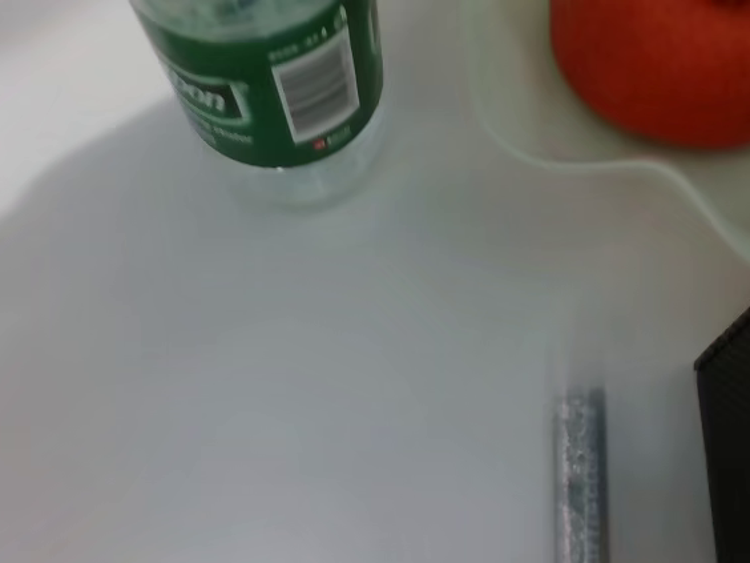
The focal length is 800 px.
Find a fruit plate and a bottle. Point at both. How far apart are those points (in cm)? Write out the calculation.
Fruit plate: pixel (741, 189), depth ~ 24.5 cm
Bottle: pixel (278, 79), depth ~ 18.8 cm
Offset in the image plane ~ 13.3 cm
Depth offset = 24.5 - 18.8 = 5.7 cm
Total distance = sqrt(offset in the image plane**2 + depth offset**2) = sqrt(13.3**2 + 5.7**2) = 14.5 cm
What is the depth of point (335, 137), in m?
0.218
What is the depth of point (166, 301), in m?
0.245
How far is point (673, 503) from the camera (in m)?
0.218
